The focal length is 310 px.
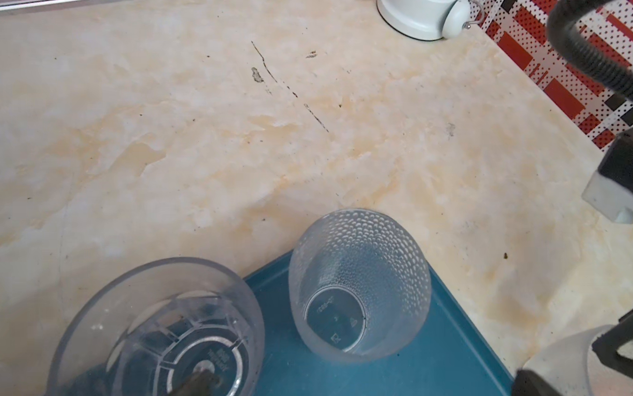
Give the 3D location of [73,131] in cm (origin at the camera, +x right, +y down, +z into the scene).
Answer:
(-20.5, -5.3, 30.5)

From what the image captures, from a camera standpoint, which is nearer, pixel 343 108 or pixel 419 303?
pixel 419 303

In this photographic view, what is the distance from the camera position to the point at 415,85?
0.402 meters

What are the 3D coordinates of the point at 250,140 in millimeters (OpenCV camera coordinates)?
(-62, -53, 327)

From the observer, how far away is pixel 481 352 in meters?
0.247

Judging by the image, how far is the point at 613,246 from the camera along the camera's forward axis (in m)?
0.324

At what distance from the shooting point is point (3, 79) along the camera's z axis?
0.322 meters

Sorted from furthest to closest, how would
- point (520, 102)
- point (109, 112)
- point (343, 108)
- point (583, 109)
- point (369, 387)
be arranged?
point (583, 109) → point (520, 102) → point (343, 108) → point (109, 112) → point (369, 387)

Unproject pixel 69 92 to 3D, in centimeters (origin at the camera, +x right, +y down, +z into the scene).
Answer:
(-22.0, -8.9, 32.4)

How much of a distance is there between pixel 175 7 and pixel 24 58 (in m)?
0.151

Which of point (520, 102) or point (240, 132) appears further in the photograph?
point (520, 102)

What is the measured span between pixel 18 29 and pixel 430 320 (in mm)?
463

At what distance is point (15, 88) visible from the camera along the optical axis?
318 mm

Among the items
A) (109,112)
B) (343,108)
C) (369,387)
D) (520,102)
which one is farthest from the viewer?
(520,102)

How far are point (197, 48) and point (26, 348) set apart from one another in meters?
0.291

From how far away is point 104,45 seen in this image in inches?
14.04

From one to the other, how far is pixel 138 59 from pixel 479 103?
1.327 feet

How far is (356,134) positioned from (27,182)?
282mm

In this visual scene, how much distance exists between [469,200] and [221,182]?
0.837 ft

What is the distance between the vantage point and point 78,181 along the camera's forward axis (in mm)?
284

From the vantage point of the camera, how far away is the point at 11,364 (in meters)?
0.222

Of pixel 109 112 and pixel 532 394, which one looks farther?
pixel 109 112

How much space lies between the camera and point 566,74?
46.3cm
